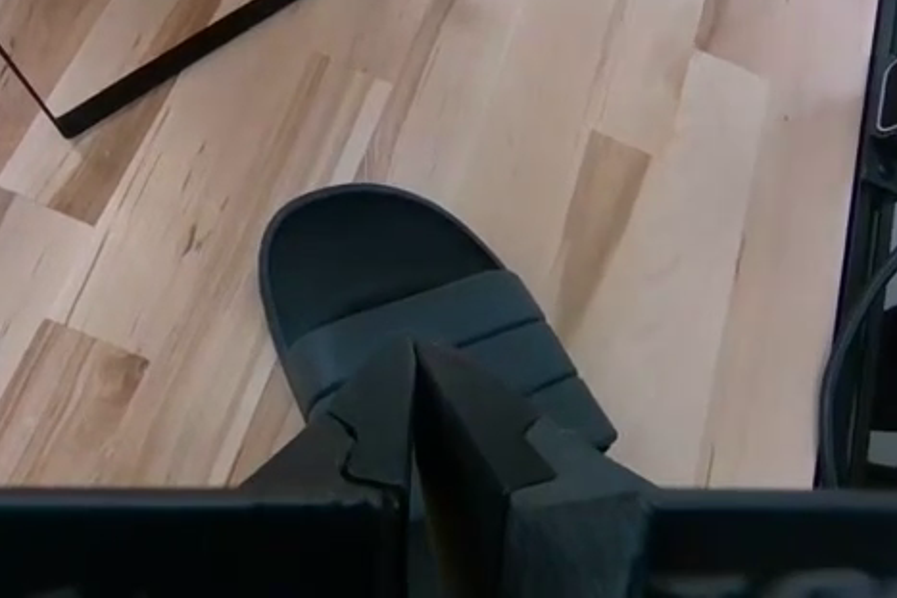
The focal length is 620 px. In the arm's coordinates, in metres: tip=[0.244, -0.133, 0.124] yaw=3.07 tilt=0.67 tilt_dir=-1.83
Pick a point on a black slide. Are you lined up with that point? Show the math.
Black slide: at (381, 272)
Spot straight below the gripper: (342, 415)
Error right in the image ≈ 0.011 m
Error up in the image ≈ 0.049 m
Image right, in the arm's axes = (cos(yaw), sin(yaw)) = (cos(3.07), sin(3.07)) = (-0.997, 0.072)
Image up, in the arm's axes = (-sin(yaw), cos(yaw)) = (-0.072, -0.997)
Move = error right × image right + error up × image up = 0.011 × (-0.997, 0.072) + 0.049 × (-0.072, -0.997) = (-0.014, -0.048) m
New position = tip + move = (0.244, -0.133) + (-0.014, -0.048) = (0.230, -0.181) m
Distance to move = √((-0.014)² + (-0.048)²) = 0.050 m
Lined up (within 0.02 m)? 0.050 ≥ 0.02, so no
